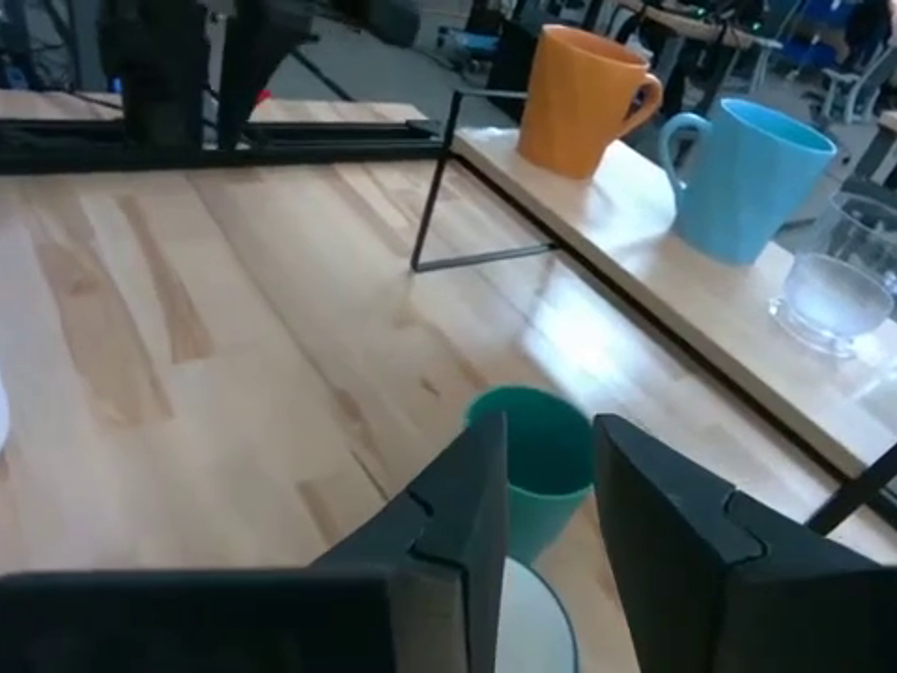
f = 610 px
If a strip of tape covers one side edge of the picture far enough to hide the orange cup located at (591, 75) but not the blue mug located at (761, 157), which edge is it on: right or left? left
With col = int(2 * x / width), which index would the orange cup located at (591, 75) get, column 1 or column 0? column 1
If you rotated the image a full 360 degrees, which side of the green cup located at (550, 430) would the blue mug located at (761, 157) be on, left or right? right
Sweeping across the picture rightward, which of the handle located at (686, 120) or the green cup located at (550, 430) gets touched last? the handle
